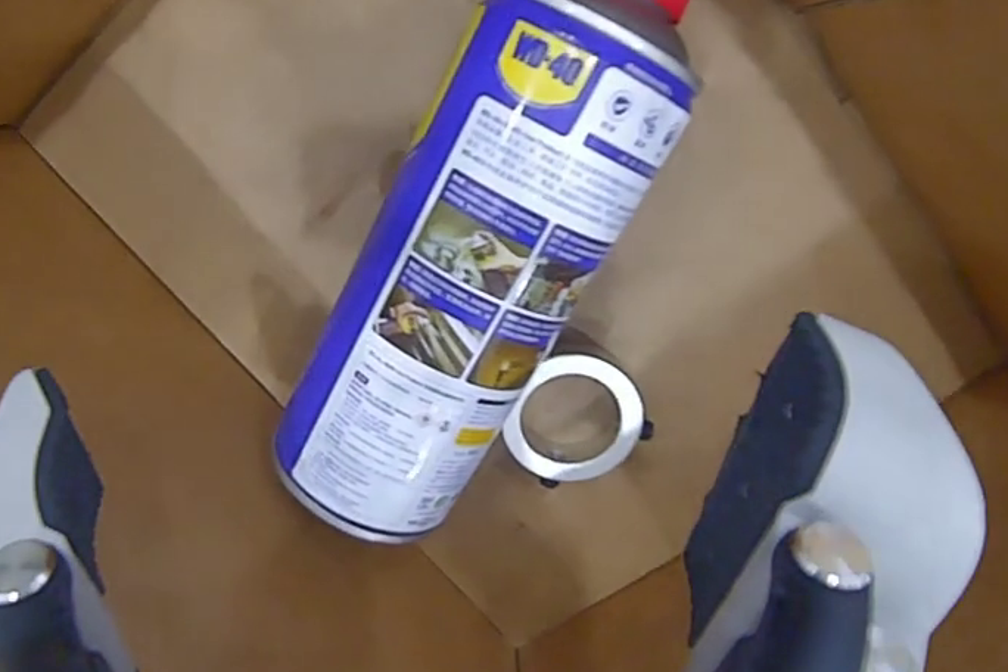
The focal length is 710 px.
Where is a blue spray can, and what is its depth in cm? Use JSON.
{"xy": [501, 230], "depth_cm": 17.8}
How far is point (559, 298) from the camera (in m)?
0.19
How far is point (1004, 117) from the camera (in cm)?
15.0
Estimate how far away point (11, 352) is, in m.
0.18
